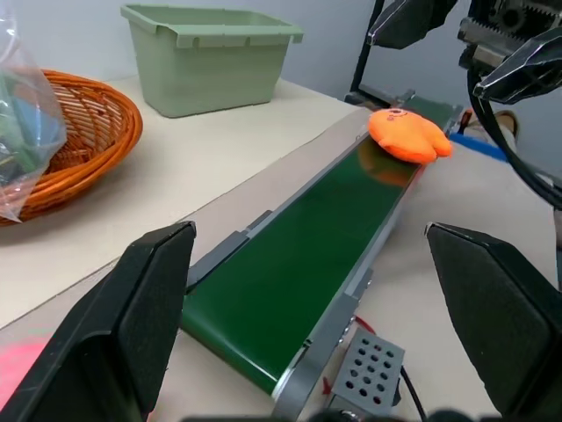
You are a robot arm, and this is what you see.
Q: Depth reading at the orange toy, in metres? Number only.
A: 0.407
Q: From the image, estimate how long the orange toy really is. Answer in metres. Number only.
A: 0.105
